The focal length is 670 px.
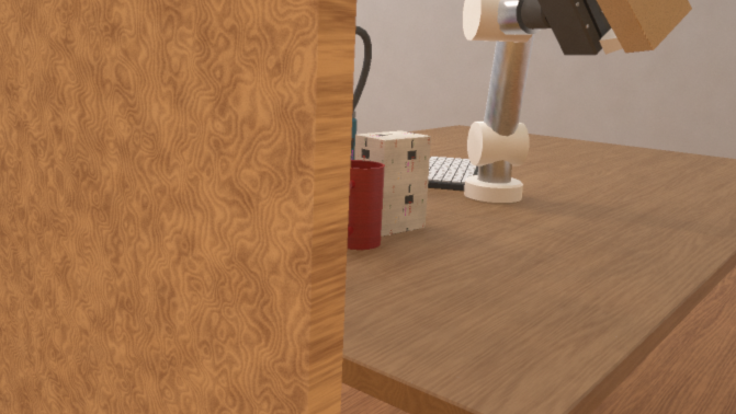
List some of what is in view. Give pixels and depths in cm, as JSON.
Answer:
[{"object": "mug", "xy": [365, 205], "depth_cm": 91.8}, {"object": "keyboard", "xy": [450, 173], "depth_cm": 142.3}, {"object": "box", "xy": [644, 3], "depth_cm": 79.0}]

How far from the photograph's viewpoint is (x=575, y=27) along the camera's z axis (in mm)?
900

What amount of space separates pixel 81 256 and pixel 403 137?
684mm

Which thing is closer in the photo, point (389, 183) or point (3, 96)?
point (3, 96)

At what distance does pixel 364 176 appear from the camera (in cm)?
90.8

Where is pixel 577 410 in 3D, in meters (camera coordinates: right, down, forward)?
(0.172, 0.167, 0.564)

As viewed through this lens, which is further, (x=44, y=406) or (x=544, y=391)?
(x=544, y=391)

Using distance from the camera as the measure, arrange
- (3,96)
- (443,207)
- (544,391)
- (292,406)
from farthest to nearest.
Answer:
(443,207), (544,391), (3,96), (292,406)

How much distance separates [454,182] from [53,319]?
1.025 m

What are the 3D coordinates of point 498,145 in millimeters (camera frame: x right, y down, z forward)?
(234, -111, 1222)

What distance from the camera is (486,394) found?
0.564 metres

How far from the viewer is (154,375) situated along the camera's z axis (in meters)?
0.332

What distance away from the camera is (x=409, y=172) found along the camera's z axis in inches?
39.84

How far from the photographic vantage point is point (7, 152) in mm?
398

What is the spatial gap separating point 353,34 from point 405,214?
786 millimetres

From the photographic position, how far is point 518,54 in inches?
45.86

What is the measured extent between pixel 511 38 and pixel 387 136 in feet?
0.789

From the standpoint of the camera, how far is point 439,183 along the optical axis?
134.4 centimetres
